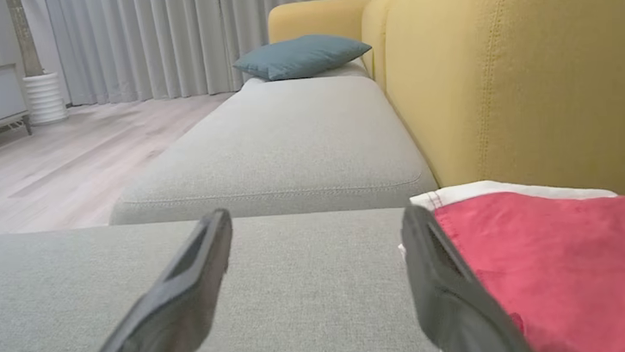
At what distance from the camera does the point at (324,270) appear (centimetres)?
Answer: 35.2 centimetres or so.
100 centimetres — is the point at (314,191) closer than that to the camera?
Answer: Yep.
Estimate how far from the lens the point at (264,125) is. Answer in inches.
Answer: Roughly 36.8 inches from the viewpoint.
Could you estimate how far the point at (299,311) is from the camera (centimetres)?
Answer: Around 30.4 centimetres.
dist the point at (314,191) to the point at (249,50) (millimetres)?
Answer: approx 3344 millimetres
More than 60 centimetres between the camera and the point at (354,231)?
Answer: Nope.
